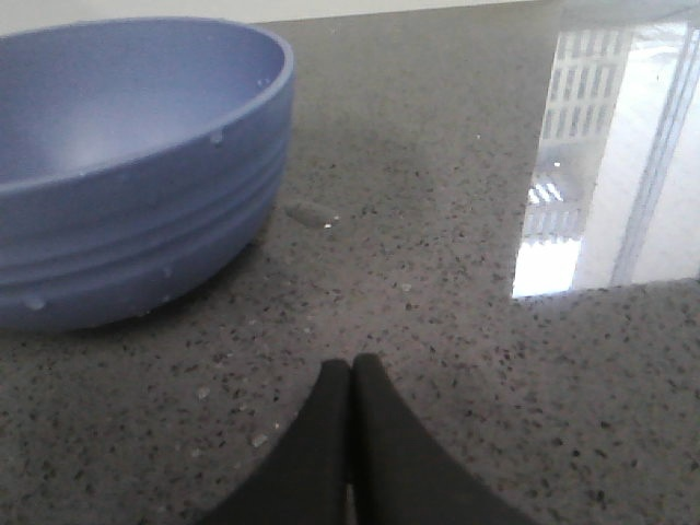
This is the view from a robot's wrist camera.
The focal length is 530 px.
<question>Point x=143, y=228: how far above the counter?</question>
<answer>54 millimetres</answer>
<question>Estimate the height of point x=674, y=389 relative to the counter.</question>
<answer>0 millimetres</answer>
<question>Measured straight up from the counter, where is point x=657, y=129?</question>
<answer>0 millimetres</answer>
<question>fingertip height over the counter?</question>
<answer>31 millimetres</answer>
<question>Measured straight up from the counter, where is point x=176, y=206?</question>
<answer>58 millimetres</answer>
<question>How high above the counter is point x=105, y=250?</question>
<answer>51 millimetres</answer>
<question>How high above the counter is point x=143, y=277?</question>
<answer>36 millimetres</answer>
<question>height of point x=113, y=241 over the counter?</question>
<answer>53 millimetres</answer>
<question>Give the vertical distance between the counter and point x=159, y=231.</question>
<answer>52 millimetres</answer>
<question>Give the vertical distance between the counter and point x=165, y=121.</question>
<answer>32 millimetres</answer>
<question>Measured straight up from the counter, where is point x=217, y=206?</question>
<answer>52 millimetres</answer>
